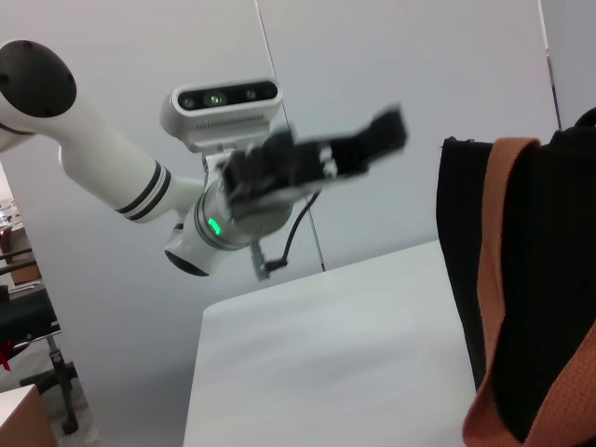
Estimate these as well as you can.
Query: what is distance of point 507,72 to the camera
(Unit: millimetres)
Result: About 849 mm.
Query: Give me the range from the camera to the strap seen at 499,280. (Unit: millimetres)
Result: Estimated at 282 mm.
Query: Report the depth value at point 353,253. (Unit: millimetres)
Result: Point 353,253 sits about 874 mm away.
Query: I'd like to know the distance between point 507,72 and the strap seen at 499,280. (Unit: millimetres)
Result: Around 656 mm, point to point.
